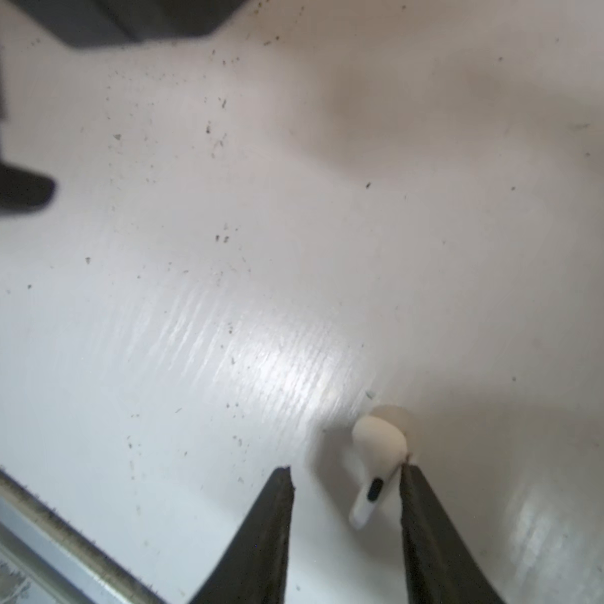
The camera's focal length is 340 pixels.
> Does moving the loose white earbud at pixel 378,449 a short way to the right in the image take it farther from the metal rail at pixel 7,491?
Yes
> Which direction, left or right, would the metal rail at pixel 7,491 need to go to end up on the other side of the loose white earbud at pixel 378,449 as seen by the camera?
Right
